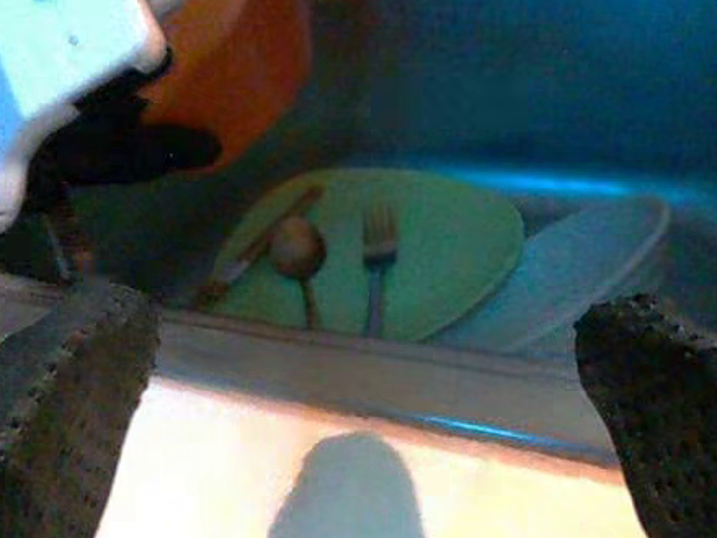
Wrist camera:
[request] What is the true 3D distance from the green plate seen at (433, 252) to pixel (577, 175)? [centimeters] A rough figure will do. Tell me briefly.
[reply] As the crow flies, the green plate seen at (433, 252) to pixel (577, 175) is 12 centimeters.
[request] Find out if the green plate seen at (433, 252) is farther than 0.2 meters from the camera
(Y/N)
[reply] Y
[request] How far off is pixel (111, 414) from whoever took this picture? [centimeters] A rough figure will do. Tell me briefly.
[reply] Pixel (111, 414) appears at a camera distance of 8 centimeters.
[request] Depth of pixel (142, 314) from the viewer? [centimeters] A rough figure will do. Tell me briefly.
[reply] The camera is separated from pixel (142, 314) by 10 centimeters.
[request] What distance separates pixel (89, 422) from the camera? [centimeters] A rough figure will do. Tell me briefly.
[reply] From where the picture was taken, pixel (89, 422) is about 8 centimeters away.
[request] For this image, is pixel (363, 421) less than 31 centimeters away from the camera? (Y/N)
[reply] Y
